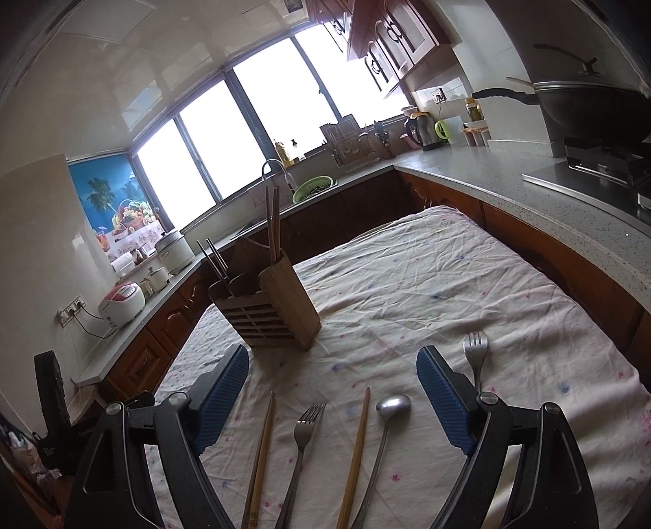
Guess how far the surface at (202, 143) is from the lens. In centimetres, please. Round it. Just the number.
191
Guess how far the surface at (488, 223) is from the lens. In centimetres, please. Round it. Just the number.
51
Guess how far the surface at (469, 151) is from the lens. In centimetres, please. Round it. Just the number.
83
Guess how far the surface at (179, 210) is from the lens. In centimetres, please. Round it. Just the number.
221
